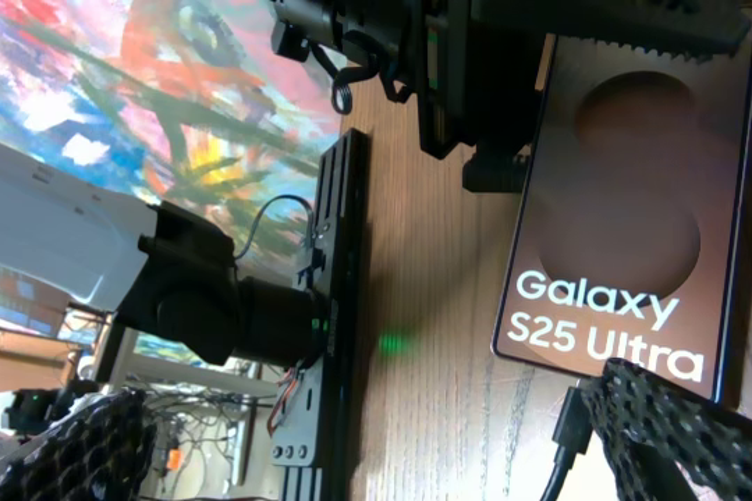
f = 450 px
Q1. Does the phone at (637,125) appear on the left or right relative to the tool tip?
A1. right

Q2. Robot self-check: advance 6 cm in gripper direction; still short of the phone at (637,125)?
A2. Yep

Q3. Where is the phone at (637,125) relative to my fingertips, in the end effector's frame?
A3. Right 11.7 cm / up 4.0 cm / forward 11.9 cm

